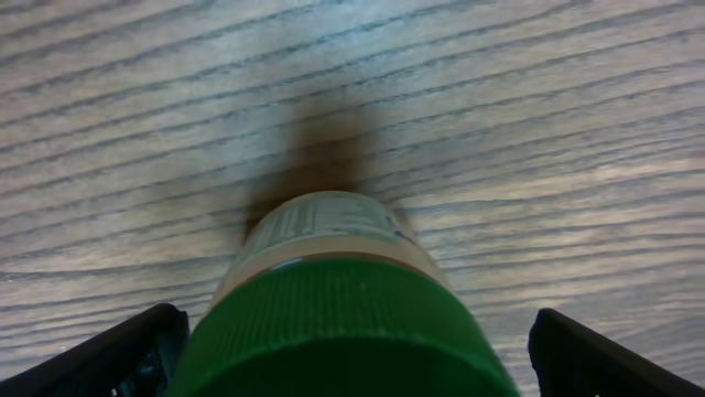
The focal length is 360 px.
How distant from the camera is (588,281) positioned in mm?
145

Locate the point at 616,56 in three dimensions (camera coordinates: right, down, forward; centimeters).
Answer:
(9.2, -5.0, 12.4)

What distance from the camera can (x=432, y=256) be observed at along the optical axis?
13.7cm

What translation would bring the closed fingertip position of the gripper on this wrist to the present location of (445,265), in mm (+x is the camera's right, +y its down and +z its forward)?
(36, -8, 43)

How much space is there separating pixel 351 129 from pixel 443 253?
0.191 feet

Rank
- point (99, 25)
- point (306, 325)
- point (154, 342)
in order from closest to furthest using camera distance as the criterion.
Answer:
point (306, 325) < point (154, 342) < point (99, 25)

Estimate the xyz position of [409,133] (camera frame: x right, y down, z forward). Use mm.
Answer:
(19, -23, 125)

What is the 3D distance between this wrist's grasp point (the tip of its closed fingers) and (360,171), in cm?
5.4

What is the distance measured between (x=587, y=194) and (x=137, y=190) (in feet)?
0.540

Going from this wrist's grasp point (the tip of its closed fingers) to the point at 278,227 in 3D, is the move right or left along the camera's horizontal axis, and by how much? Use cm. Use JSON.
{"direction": "left", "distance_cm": 2.0}

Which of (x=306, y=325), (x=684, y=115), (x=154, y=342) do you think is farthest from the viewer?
(x=684, y=115)

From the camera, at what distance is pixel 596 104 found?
12.8 centimetres

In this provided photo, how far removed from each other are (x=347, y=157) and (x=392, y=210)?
0.084 feet

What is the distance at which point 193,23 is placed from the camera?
0.111 meters

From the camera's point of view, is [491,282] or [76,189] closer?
[76,189]

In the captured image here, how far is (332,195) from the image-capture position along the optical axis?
12.1 cm

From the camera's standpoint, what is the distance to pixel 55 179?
0.119 m

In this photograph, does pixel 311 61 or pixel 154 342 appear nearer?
pixel 154 342

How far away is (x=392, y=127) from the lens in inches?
4.88

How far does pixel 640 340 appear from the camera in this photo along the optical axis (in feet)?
0.506

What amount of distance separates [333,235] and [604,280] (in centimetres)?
12.8

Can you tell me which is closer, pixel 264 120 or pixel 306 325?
pixel 306 325

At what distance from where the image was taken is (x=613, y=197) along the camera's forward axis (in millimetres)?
137

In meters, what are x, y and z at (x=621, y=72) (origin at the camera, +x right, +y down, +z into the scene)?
(0.095, -0.045, 0.126)

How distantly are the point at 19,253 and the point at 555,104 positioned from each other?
0.644 ft

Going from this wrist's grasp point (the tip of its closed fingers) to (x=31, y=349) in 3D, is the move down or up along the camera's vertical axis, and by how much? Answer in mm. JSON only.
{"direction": "down", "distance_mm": 22}

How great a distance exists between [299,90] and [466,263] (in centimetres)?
8.9
